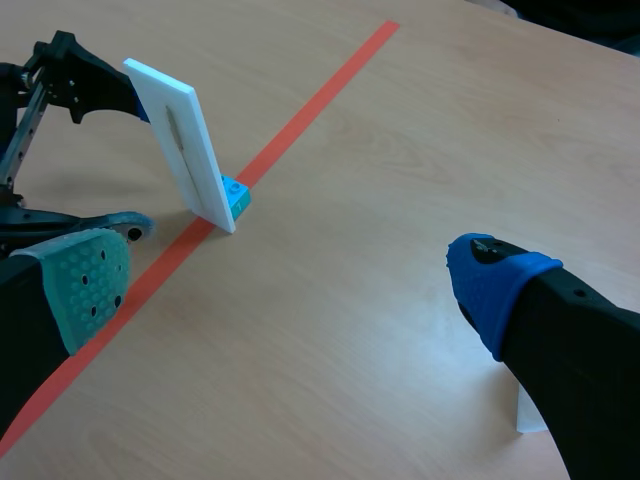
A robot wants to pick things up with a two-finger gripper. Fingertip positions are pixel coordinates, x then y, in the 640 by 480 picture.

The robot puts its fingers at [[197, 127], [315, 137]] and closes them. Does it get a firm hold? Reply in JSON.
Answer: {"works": false, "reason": "finger_hits_object"}

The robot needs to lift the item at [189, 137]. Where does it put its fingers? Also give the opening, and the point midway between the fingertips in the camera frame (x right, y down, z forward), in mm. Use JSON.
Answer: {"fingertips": [[124, 102], [225, 133]], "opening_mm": 74, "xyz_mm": [-95, -75, 242]}

